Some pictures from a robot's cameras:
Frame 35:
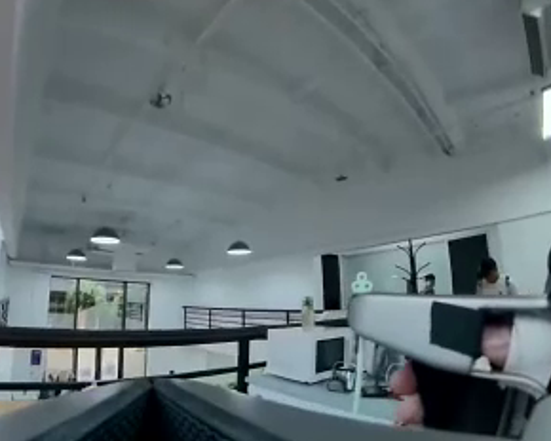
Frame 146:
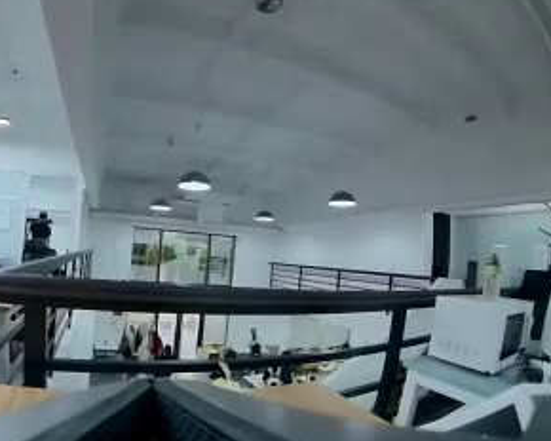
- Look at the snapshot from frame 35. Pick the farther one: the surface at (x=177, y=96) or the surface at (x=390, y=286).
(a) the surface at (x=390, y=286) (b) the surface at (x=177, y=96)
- a
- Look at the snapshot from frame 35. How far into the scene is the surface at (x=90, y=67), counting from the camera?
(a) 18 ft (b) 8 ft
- b
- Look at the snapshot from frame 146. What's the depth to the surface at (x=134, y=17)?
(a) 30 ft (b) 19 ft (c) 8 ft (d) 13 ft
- c
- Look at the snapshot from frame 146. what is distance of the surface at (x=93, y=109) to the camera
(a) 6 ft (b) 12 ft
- a
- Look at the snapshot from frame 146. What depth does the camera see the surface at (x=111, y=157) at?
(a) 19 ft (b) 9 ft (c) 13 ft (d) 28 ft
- a
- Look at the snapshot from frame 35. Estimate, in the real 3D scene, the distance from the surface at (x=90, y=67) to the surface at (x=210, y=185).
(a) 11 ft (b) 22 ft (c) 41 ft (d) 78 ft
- a
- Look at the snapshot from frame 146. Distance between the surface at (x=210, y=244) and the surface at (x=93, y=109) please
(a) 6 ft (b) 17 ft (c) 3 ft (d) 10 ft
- b
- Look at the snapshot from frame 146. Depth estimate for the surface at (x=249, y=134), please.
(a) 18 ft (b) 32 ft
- a
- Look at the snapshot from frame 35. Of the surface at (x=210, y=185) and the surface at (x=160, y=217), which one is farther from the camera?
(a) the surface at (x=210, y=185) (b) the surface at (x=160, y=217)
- b
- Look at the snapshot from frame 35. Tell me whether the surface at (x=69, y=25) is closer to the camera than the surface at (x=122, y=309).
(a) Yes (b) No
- a
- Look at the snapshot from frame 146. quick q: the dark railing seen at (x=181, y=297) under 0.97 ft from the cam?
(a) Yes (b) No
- b
